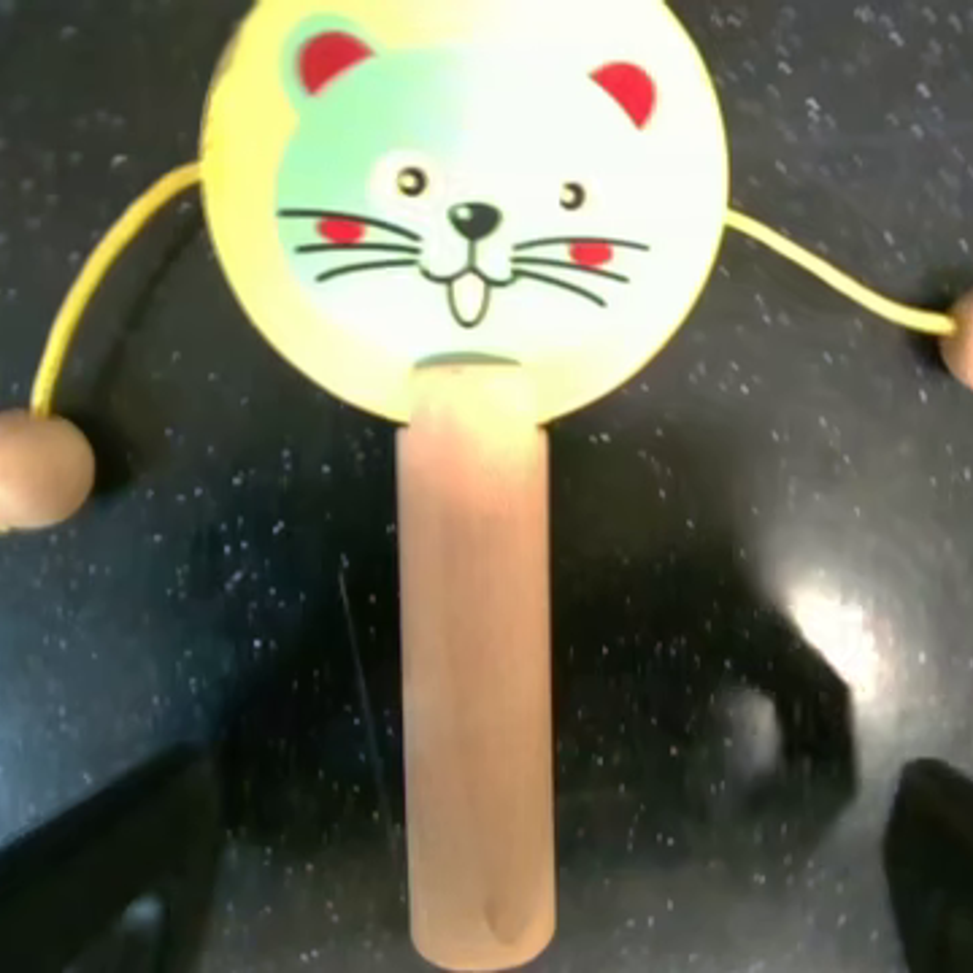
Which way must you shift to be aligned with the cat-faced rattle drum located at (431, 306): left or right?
left
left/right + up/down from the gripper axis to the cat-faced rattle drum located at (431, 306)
0.5 inches to the left; 1.9 inches up
